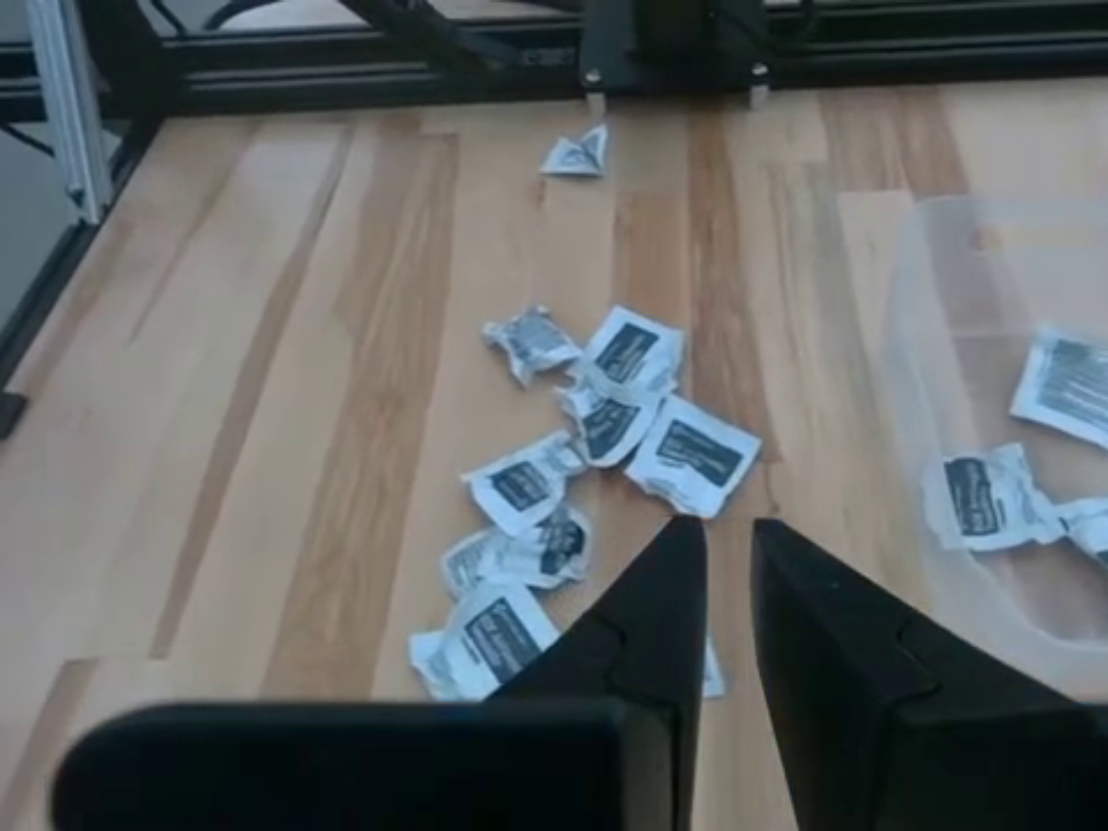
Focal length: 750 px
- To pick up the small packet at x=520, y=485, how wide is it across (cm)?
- Looks like 5.0 centimeters.
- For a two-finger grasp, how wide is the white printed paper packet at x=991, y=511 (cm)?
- About 5.1 centimeters.
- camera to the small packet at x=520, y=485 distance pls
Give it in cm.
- About 33.6 centimeters.
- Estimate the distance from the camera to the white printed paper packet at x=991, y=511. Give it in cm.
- Roughly 32.0 centimeters from the viewpoint.
